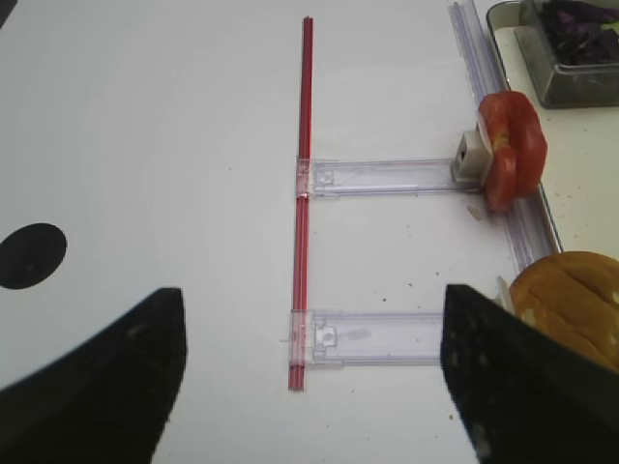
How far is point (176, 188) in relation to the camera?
1.364 ft

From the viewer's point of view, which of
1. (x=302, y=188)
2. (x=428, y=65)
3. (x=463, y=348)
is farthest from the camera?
(x=428, y=65)

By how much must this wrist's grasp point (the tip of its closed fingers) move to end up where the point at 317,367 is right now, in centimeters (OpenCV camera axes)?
(0.4, 7.9, 20.1)

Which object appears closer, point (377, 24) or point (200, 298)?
point (200, 298)

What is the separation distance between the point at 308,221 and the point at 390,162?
9.2 cm

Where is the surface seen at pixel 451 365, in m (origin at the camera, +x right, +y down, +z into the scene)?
(0.033, 0.037, 0.113)

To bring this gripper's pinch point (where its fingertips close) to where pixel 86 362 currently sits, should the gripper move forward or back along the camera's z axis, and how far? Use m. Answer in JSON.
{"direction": "back", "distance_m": 0.040}

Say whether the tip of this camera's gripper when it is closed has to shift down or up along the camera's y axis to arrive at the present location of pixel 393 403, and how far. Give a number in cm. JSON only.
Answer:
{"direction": "down", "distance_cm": 9.7}

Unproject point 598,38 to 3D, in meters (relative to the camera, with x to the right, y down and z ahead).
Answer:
(0.244, -0.146, 0.405)

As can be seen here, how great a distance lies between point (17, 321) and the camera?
0.358 meters

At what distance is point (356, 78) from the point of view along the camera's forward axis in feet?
1.556

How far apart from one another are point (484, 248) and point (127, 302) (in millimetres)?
273

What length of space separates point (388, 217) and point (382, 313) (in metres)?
0.082

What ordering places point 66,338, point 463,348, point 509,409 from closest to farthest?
1. point 509,409
2. point 463,348
3. point 66,338

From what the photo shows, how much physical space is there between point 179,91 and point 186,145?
0.075m

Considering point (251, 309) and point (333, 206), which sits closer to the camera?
point (251, 309)

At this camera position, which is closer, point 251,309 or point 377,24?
point 251,309

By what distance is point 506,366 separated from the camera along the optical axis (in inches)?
3.39

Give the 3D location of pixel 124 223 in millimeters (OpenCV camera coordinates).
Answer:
(-156, 12, 399)

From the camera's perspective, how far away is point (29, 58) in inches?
20.84

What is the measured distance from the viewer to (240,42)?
0.519 metres

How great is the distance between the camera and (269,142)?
0.437 metres

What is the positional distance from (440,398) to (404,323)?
0.173 ft

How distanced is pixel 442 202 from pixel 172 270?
0.223m

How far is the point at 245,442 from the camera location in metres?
0.301

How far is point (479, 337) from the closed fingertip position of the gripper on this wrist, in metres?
0.041

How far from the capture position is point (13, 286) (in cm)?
37.4
